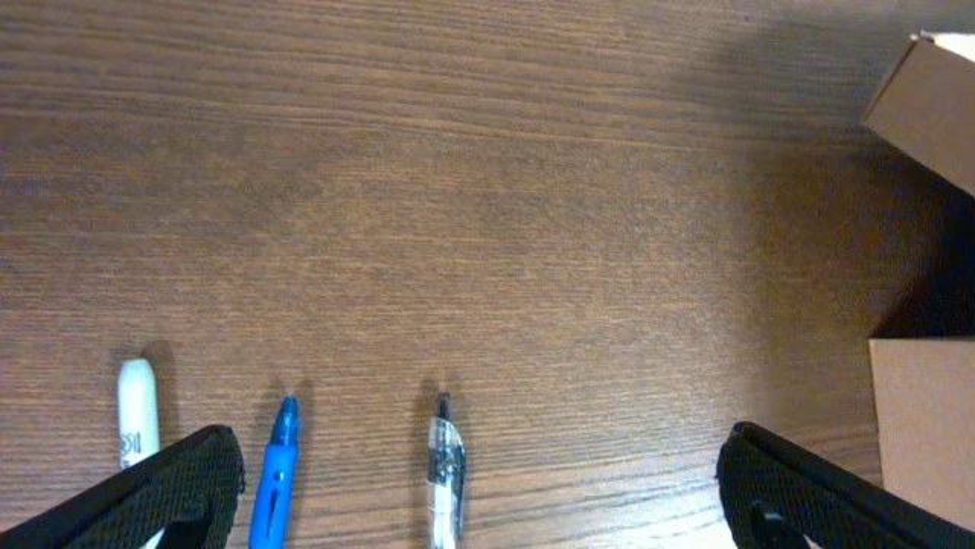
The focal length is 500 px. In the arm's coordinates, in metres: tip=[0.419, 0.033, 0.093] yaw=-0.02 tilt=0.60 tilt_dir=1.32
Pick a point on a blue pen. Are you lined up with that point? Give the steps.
Blue pen: at (271, 504)
Spot straight below the gripper: (445, 392)
Error right in the picture ≈ -0.060 m
Error up in the picture ≈ -0.036 m
Picture right, in the arm's axes = (cos(yaw), sin(yaw)) = (cos(-0.02), sin(-0.02)) = (1.000, -0.020)
Picture up, in the arm's axes = (-sin(yaw), cos(yaw)) = (0.020, 1.000)
Move = error right × picture right + error up × picture up = -0.060 × (1.000, -0.020) + (-0.036) × (0.020, 1.000) = (-0.061, -0.035) m
New position = tip + move = (0.419, 0.033) + (-0.061, -0.035) = (0.358, -0.002) m
Length of the move = √((-0.061)² + (-0.035)²) = 0.070 m
Lined up (within 0.02 m)? 0.070 ≥ 0.02, so no
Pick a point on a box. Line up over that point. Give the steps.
Box: at (919, 115)
Spot straight below the gripper: (445, 392)
Error right in the picture ≈ 0.196 m
Error up in the picture ≈ 0.117 m
Picture right, in the arm's axes = (cos(yaw), sin(yaw)) = (cos(-0.02), sin(-0.02)) = (1.000, -0.020)
Picture up, in the arm's axes = (-sin(yaw), cos(yaw)) = (0.020, 1.000)
Move = error right × picture right + error up × picture up = 0.196 × (1.000, -0.020) + 0.117 × (0.020, 1.000) = (0.198, 0.113) m
New position = tip + move = (0.419, 0.033) + (0.198, 0.113) = (0.617, 0.146) m
Length of the move = √(0.198² + 0.113²) = 0.228 m
Already lined up (within 0.02 m)? 0.228 ≥ 0.02, so no
